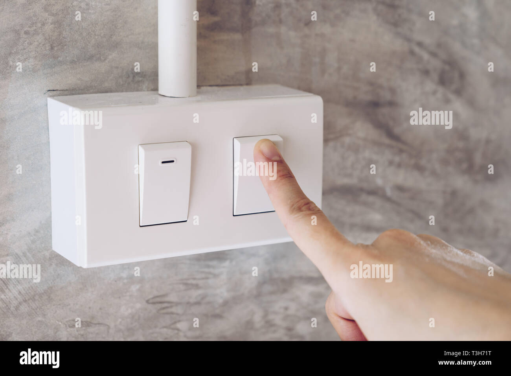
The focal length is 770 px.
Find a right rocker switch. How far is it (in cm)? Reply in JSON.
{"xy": [250, 176], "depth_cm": 34.8}
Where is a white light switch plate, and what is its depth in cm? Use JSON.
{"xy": [164, 120], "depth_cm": 32.8}
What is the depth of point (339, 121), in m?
0.407
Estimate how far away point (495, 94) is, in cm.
43.7
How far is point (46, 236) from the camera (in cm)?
35.3
